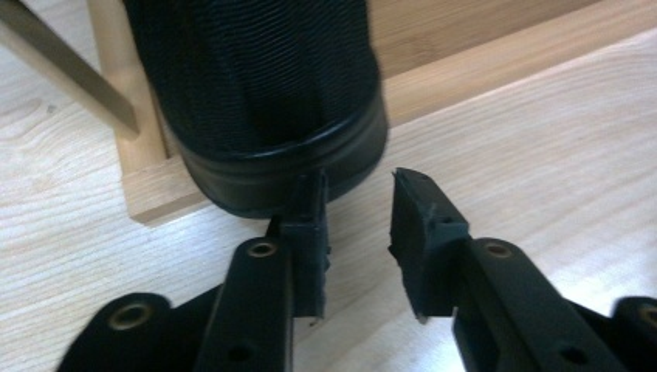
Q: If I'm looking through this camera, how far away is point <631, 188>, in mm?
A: 147 millimeters.
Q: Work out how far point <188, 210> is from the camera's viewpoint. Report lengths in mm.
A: 148 millimeters.
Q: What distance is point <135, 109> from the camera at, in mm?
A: 156 millimeters.
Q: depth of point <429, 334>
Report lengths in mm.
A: 129 millimeters.
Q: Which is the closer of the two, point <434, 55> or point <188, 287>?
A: Point <188, 287>.
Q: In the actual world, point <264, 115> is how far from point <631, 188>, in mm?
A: 163 millimeters.
